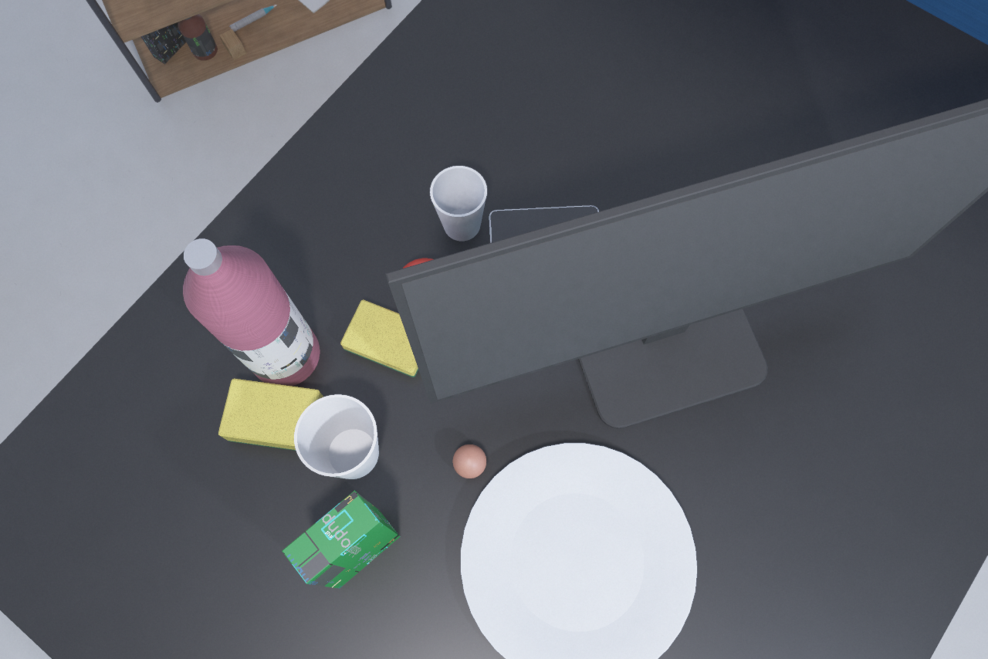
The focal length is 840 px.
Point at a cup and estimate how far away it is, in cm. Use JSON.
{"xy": [459, 199], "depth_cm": 109.1}
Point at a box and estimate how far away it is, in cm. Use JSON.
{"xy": [341, 542], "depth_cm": 81.1}
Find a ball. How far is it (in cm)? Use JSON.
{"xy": [469, 461], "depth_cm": 96.7}
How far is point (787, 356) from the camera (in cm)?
104.5
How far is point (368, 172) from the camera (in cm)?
113.4
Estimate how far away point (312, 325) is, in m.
1.064
